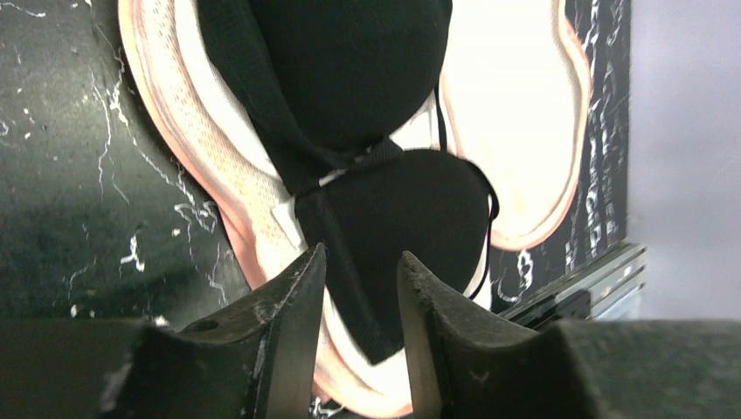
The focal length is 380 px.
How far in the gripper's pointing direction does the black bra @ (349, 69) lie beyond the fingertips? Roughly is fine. approximately 9 cm
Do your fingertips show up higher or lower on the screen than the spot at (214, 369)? higher
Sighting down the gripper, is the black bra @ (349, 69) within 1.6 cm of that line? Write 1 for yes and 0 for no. 0
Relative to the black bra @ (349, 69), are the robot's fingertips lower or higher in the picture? lower
